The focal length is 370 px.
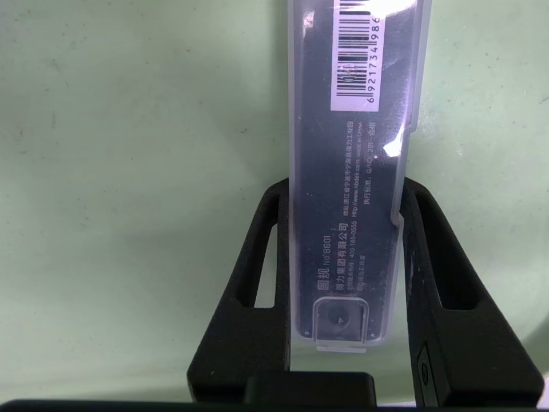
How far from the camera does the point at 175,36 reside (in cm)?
11.3

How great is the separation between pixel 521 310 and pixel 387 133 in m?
0.096

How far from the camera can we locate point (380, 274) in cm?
11.3

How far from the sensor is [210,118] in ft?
0.397

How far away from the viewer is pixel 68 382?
0.173 metres

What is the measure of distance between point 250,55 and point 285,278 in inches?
2.70

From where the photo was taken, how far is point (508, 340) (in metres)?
0.065

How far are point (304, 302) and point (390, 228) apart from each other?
0.124 ft

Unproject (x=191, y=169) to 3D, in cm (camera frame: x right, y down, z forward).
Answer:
(-2.8, -1.2, 12.8)

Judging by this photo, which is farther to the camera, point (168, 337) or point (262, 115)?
point (168, 337)

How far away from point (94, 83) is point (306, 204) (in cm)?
7.7

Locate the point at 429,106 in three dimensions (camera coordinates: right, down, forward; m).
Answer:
(0.048, -0.031, 0.111)

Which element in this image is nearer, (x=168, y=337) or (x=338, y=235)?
(x=338, y=235)

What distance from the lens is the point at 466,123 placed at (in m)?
0.111

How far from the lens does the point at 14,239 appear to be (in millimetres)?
147

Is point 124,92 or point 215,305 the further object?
point 215,305

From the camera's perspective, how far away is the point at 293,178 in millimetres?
108
